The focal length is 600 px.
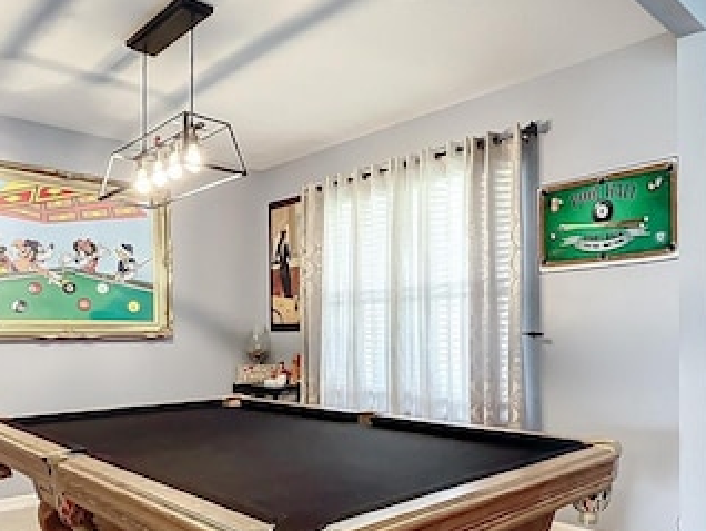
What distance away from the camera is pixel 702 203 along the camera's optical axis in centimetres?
232

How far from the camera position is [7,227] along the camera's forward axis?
4.12 metres

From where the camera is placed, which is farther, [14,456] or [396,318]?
[396,318]

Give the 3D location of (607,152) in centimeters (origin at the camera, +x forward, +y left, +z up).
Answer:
(305, -130, 56)

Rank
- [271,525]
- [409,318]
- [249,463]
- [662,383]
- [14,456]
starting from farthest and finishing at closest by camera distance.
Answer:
1. [409,318]
2. [662,383]
3. [14,456]
4. [249,463]
5. [271,525]

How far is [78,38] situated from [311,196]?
1.86 metres

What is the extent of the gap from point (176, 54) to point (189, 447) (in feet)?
6.67

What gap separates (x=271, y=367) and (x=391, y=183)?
1.79 m

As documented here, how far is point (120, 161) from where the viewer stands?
464 centimetres

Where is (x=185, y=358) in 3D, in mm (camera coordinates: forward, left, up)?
(4782, 1274, -751)

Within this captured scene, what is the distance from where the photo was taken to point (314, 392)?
176 inches

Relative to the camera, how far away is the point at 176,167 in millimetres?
2716

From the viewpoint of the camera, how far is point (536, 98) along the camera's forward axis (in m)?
3.40

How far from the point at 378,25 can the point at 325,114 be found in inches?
45.5

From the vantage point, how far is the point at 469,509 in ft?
4.07

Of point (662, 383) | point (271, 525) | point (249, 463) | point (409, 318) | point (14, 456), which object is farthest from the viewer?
point (409, 318)

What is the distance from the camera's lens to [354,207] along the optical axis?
4.27 meters

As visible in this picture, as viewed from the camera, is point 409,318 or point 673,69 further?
point 409,318

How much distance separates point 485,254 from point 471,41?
3.53 feet

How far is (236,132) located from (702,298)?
317cm

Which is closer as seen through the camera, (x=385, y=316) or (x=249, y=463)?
(x=249, y=463)

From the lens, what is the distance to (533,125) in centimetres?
336

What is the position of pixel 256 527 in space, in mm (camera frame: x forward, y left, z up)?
(1098, 178, -494)
